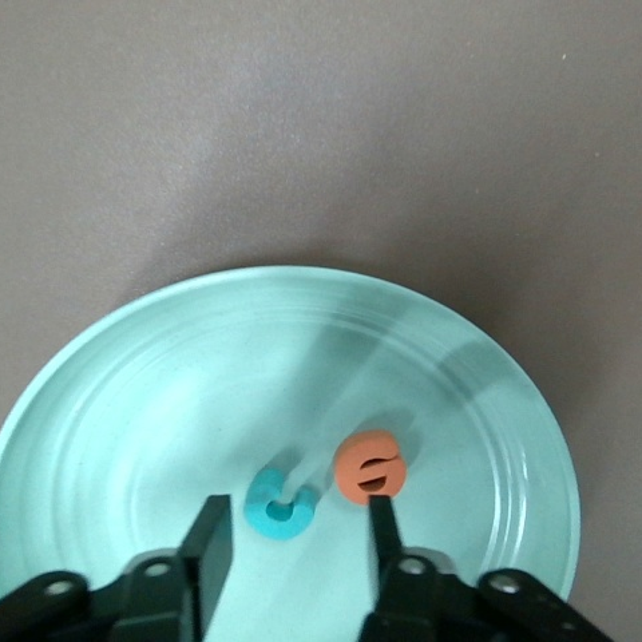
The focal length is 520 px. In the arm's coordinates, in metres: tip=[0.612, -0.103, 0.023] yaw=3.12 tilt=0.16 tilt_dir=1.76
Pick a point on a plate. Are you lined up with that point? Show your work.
Plate: at (166, 401)
Spot straight below the gripper: (299, 490)
Error right in the picture ≈ -0.044 m
Error up in the picture ≈ 0.035 m
Picture right, in the arm's axes = (cos(yaw), sin(yaw)) = (cos(3.12), sin(3.12)) = (-1.000, 0.022)
Picture up, in the arm's axes = (-sin(yaw), cos(yaw)) = (-0.022, -1.000)
Move = error right · picture right + error up · picture up = -0.044 · (-1.000, 0.022) + 0.035 · (-0.022, -1.000) = (0.043, -0.036) m
New position = tip + move = (0.612, -0.103) + (0.043, -0.036) = (0.655, -0.139) m
Distance to move = √(0.043² + (-0.036)²) = 0.056 m
Lined up (within 0.02 m)? 0.056 ≥ 0.02, so no
